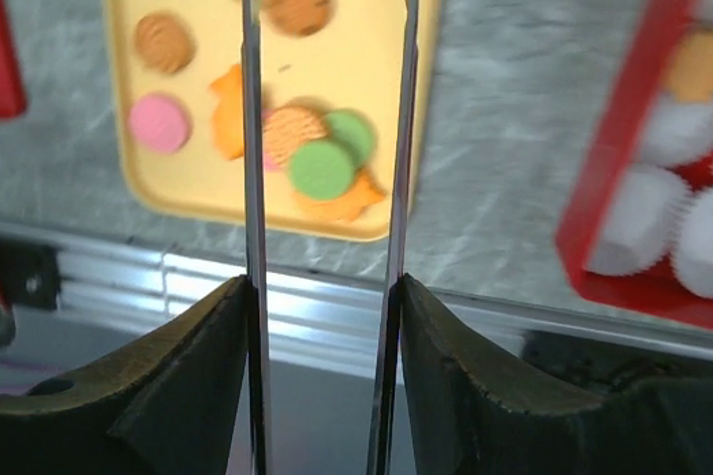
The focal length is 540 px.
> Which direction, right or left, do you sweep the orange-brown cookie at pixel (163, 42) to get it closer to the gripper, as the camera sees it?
right
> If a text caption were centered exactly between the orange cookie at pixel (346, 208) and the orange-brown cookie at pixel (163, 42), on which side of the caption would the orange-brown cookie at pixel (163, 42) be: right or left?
left
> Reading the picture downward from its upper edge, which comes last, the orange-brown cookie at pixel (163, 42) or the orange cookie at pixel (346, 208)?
the orange cookie
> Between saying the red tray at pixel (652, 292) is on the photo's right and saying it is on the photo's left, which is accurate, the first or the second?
the first
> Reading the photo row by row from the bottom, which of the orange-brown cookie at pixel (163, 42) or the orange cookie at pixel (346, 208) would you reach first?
the orange cookie
